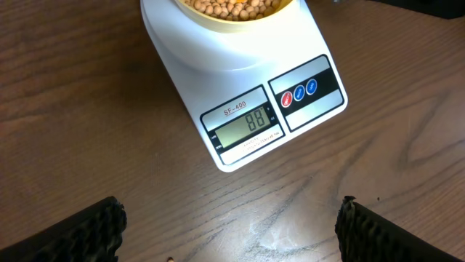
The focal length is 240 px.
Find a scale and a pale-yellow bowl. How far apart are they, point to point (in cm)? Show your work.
Scale: pixel (256, 78), depth ≈ 22.3 cm
Pale-yellow bowl: pixel (221, 25), depth ≈ 17.1 cm
Difference in the image plane ≈ 4.0 cm
Depth difference = 22.3 − 17.1 = 5.2 cm
Total distance = √(difference in the image plane² + depth difference²) = √(4.0² + 5.2²) = 6.6 cm
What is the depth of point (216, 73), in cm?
21.7
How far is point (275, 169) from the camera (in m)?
0.247
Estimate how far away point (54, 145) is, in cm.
21.9
